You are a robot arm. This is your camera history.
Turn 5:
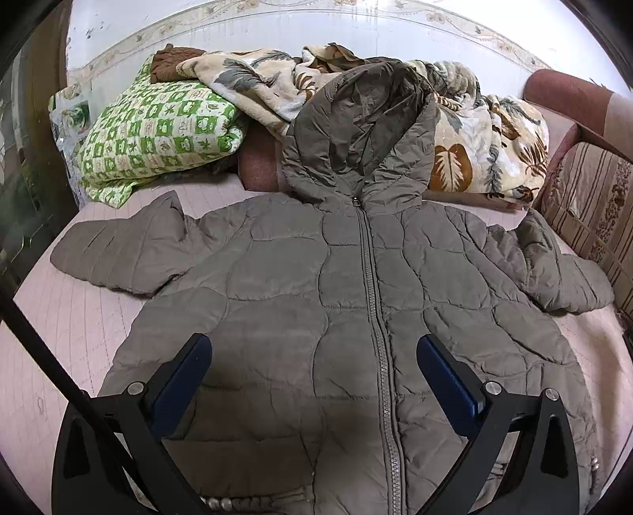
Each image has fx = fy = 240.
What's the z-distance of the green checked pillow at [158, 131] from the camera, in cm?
35.4cm.
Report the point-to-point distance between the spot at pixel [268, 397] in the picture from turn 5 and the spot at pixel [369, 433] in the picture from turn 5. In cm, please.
7.7cm.
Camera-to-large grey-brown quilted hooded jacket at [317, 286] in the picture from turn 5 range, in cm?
25.6cm.
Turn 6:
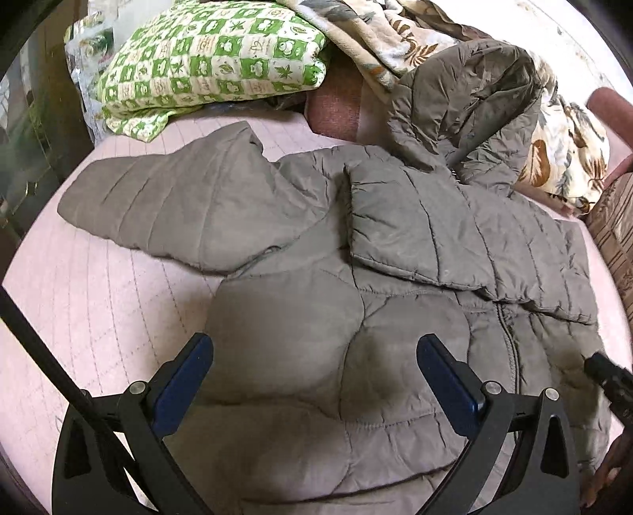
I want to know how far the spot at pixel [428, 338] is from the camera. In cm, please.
10.0cm.
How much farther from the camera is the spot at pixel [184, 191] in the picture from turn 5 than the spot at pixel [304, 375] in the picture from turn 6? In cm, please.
32.8cm.
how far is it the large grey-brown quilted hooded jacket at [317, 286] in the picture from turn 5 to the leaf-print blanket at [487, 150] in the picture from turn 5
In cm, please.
49.1cm.
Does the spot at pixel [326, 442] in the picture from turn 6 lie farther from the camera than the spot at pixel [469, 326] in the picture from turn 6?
Nope.
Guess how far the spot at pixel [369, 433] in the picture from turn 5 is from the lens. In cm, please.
13.8cm.
